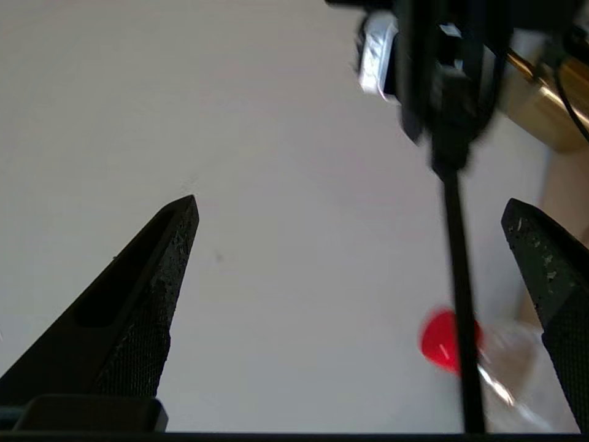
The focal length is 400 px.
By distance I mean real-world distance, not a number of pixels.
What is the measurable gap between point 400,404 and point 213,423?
0.18m

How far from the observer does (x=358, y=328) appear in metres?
0.40

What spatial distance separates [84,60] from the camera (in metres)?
0.42

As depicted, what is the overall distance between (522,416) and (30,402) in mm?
234

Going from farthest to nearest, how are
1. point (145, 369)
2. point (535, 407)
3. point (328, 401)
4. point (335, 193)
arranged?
1. point (335, 193)
2. point (328, 401)
3. point (535, 407)
4. point (145, 369)

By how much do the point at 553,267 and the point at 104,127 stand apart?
0.41 m

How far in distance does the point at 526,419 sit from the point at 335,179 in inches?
12.00

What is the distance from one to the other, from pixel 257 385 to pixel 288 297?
0.09 meters

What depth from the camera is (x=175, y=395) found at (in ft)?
1.12

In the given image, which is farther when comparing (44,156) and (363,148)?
(363,148)

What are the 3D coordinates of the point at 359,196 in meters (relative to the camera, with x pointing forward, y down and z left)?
(0.457, -0.029, -0.075)

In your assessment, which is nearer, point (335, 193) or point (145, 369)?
point (145, 369)

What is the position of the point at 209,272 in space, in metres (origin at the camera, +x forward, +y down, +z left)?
(0.385, 0.049, 0.080)

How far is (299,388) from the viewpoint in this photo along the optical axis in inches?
14.56

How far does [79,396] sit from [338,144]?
0.44 metres

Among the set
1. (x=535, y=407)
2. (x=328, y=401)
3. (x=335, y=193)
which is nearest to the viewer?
(x=535, y=407)

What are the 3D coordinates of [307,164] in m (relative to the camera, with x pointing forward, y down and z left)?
(0.454, -0.064, -0.016)

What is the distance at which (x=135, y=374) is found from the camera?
0.09m

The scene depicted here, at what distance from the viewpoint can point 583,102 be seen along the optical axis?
1.533 feet

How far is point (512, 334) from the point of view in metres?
0.23

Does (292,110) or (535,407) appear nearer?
(535,407)

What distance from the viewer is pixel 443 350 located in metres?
0.21

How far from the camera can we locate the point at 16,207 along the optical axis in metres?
0.36
